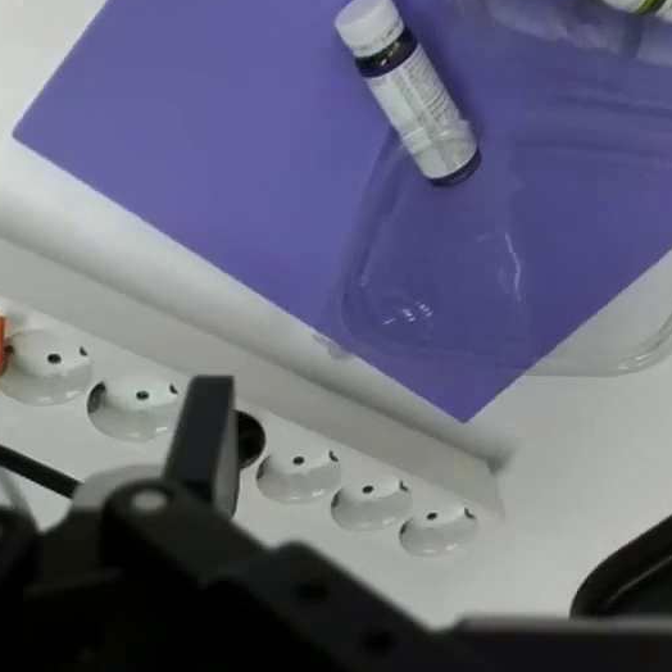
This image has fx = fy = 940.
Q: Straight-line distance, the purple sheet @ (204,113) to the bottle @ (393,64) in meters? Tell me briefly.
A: About 0.076 m apart.
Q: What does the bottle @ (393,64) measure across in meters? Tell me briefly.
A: I'd estimate 0.024 m.
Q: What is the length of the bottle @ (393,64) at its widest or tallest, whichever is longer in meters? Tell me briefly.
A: It's 0.082 m long.
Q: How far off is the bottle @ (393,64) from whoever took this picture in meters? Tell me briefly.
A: The camera is 0.341 m from the bottle @ (393,64).
